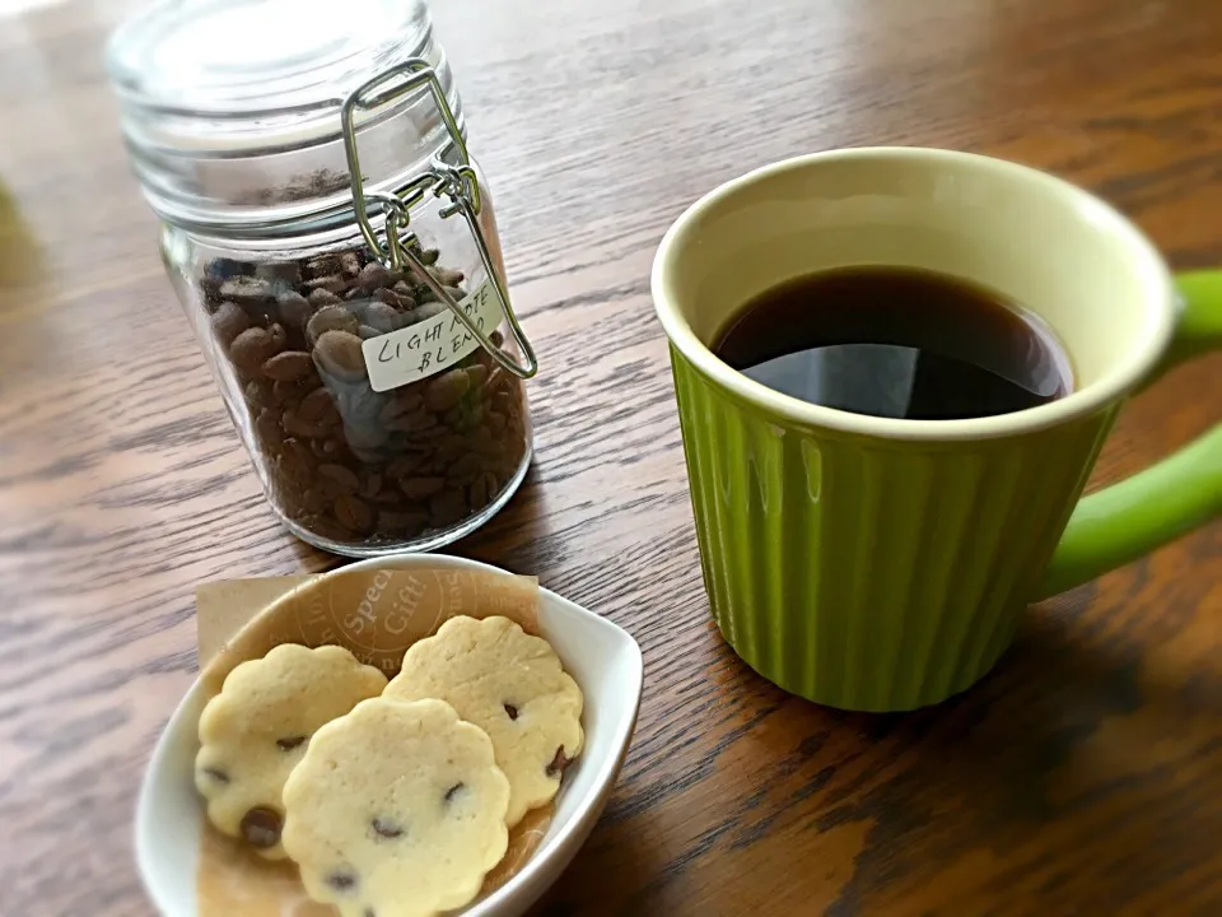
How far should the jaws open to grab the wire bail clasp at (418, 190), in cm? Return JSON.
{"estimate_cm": 2.4}
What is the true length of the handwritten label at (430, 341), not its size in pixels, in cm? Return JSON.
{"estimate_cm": 2.8}
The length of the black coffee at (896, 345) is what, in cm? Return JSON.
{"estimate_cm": 6.2}
